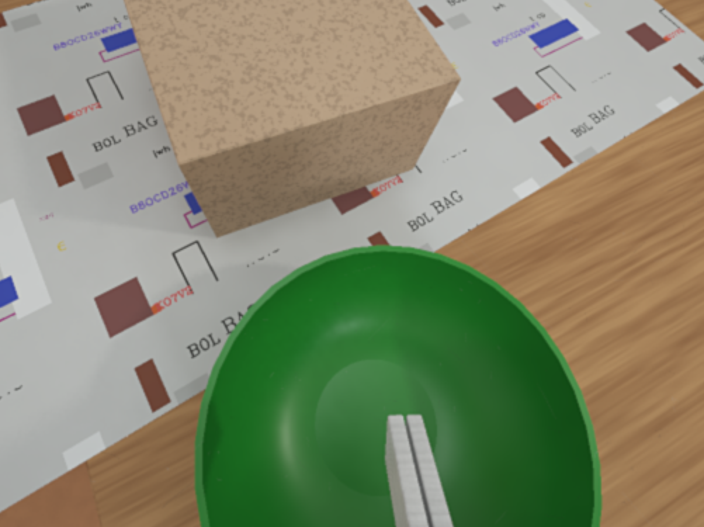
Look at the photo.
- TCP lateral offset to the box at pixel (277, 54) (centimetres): 4.5 to the left
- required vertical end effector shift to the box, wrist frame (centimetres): 10.5 up
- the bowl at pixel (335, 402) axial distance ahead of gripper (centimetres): 6.8
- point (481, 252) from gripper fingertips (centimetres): 15.9
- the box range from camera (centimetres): 18.1
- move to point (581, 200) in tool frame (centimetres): 15.4 to the right, then 1.6 up, then 17.0 forward
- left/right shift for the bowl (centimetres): 1.7 to the left
